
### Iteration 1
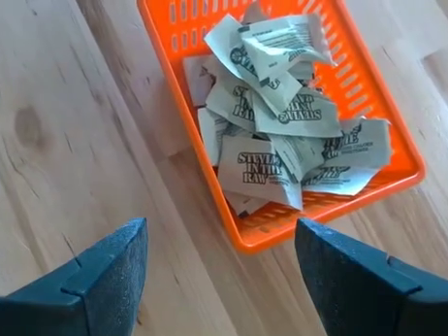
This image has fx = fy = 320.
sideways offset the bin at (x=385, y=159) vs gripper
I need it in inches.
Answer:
right 3.6 in

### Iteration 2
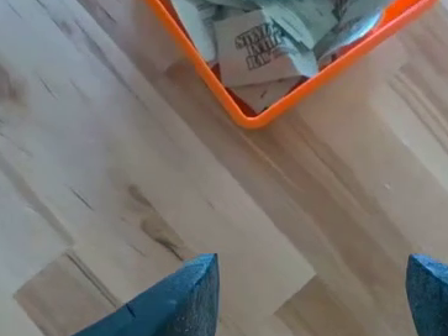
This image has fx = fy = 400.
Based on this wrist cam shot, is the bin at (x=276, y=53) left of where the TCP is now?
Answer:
yes

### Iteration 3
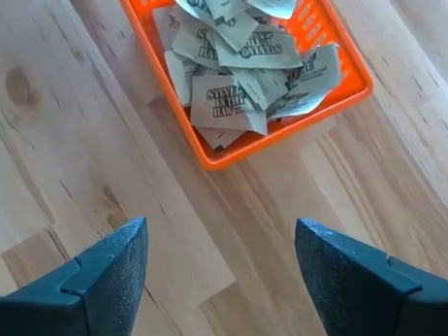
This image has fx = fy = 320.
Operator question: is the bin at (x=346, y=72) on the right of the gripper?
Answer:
yes
